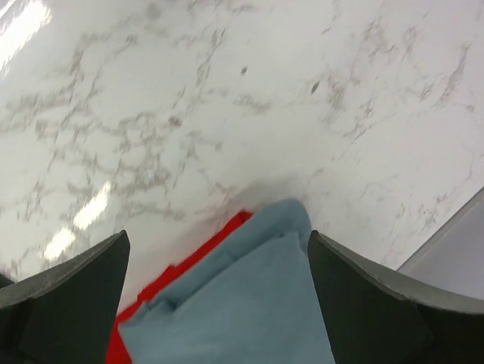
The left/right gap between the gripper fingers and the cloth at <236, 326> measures 1.5cm right.
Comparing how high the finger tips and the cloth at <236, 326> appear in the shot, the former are higher.
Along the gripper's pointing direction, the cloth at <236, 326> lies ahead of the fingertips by 1.3cm.
